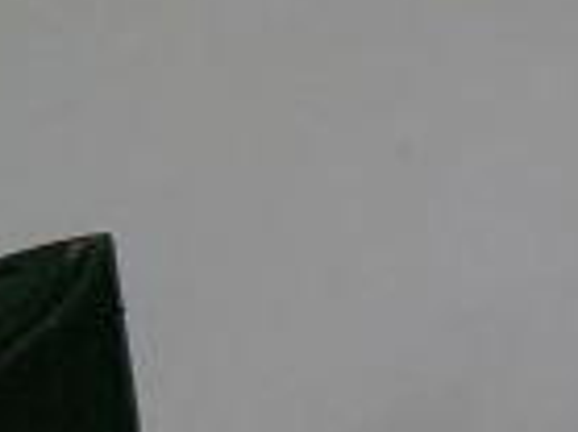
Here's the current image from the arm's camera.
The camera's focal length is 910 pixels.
<question>What's the depth of the spot at pixel (6,363) in this frame?
A: 7.9 cm
B: 5.4 cm</question>
<answer>A: 7.9 cm</answer>
<question>What's the depth of the spot at pixel (313,81) in this frame?
A: 29.1 cm
B: 14.3 cm</question>
<answer>A: 29.1 cm</answer>
<question>What's the depth of the spot at pixel (56,176) in this frame?
A: 44.4 cm
B: 28.0 cm</question>
<answer>B: 28.0 cm</answer>
<question>What's the depth of the spot at pixel (351,429) in this frame?
A: 10.5 cm
B: 19.1 cm
C: 34.8 cm
D: 5.8 cm</question>
<answer>B: 19.1 cm</answer>
<question>What's the depth of the spot at pixel (155,396) in this frame?
A: 11.6 cm
B: 21.1 cm
C: 6.4 cm</question>
<answer>B: 21.1 cm</answer>
<question>What's the depth of the spot at pixel (322,292) in this frame?
A: 38.6 cm
B: 22.3 cm</question>
<answer>B: 22.3 cm</answer>
<question>Estimate depth: the spot at pixel (6,201).
A: 27.6 cm
B: 9.0 cm
C: 15.7 cm</question>
<answer>A: 27.6 cm</answer>
<question>How far from the spot at pixel (6,201) is the spot at pixel (351,429)?
A: 13.2 cm
B: 5.7 cm
C: 8.7 cm</question>
<answer>A: 13.2 cm</answer>
